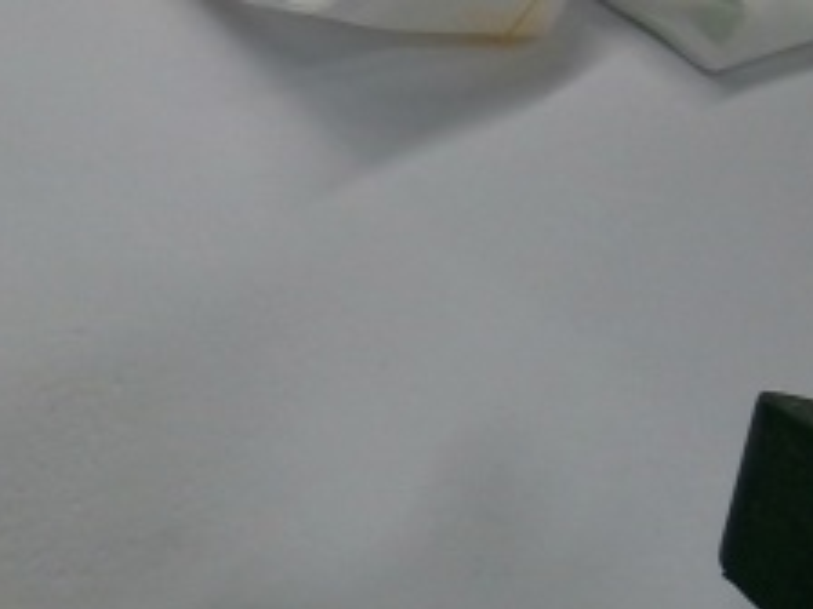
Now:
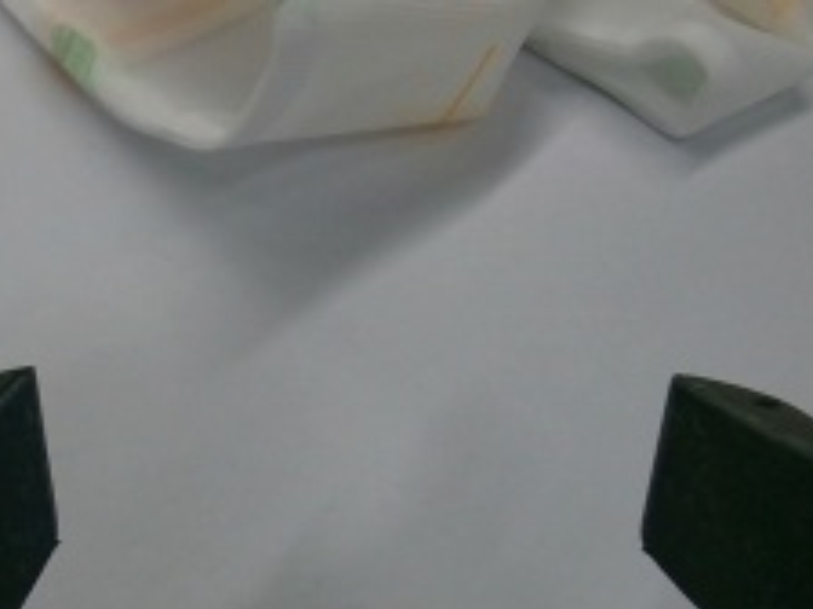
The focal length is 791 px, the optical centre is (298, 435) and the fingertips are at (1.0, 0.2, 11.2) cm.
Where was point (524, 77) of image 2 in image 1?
[579, 12]
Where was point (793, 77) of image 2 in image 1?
out of view
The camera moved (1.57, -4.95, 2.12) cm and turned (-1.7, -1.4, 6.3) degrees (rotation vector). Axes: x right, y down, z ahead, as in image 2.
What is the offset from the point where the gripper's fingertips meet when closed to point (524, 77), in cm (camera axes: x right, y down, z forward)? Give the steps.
In image 1: (579, 12)
Lens distortion: small
Corrected for the turn = (579, 12) rotated by (1.7, 1.4, -6.3) degrees = (555, -53)
Parallax in y = -53 - 77 = -130 px
Pixels from centre = -53 - 435 = -488 px
Depth = (focal length * move down - pixels from centre * move ahead) / parallax = (791 * (-4.95) - (-488) * 2.12) / (-130) = (-3915.45 - (-1034.56)) / (-130) = -2880.89 / (-130) = 22.2 cm
Right of the camera = (x - centre x) * depth / focal length = (524 - 298) * 22.2 / 791 = 6.3 cm
Down from the camera = (y - centre y) * depth / focal length = (77 - 435) * 22.2 / 791 = -10.0 cm
Offset = (right, down, depth) - fingertips = (6.3, -10.0, 22.2) - (1.0, 0.2, 11.2) = (5.3, -10.2, 11.0) cm
Between the fingers? no
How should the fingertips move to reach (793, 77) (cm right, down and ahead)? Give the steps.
In image 1: out of view, so can't triangulate
Depth by eye ~ 20.1 cm
Right of the camera ~ 12.7 cm
Down from the camera ~ -9.2 cm
Offset = (right, down, depth) - fingertips = (12.7, -9.2, 20.1) - (1.0, 0.2, 11.2) = (11.7, -9.4, 8.9) cm
Between the fingers? no
